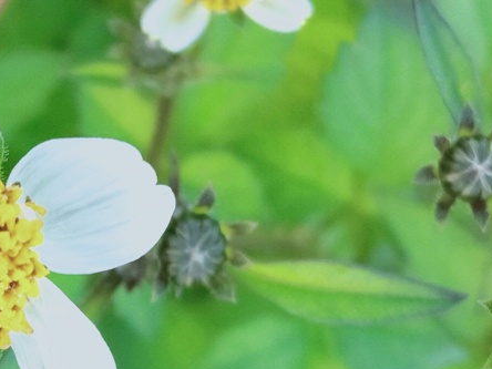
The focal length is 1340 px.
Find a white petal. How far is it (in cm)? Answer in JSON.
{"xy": [93, 202], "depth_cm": 10.2}
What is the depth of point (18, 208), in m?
0.103
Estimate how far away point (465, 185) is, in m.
0.110
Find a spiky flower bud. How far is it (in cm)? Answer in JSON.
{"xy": [474, 166], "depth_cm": 10.9}
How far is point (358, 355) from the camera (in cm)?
14.2
